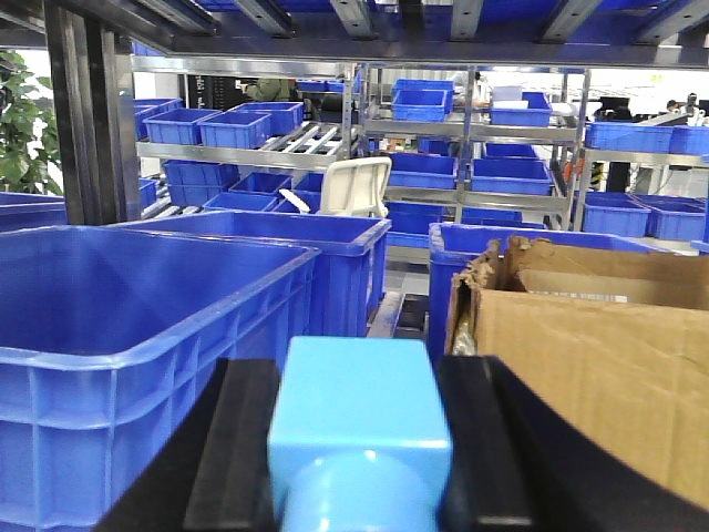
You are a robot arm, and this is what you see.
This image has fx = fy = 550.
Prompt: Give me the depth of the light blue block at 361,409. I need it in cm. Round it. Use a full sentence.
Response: Measured from the camera, the light blue block at 361,409 is 9 centimeters away.

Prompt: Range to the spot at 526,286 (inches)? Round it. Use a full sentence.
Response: The spot at 526,286 sits 23 inches from the camera.

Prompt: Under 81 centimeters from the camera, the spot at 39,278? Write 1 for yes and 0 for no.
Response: 1

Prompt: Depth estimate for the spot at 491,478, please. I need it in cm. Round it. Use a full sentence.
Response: In this image, the depth of the spot at 491,478 is roughly 8 centimeters.

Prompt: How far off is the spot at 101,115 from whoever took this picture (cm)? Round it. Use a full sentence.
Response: In this image, the depth of the spot at 101,115 is roughly 84 centimeters.

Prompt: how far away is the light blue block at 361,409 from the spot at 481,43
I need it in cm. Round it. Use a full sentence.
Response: Measured in 3D, the distance from the spot at 481,43 to the light blue block at 361,409 is 87 centimeters.

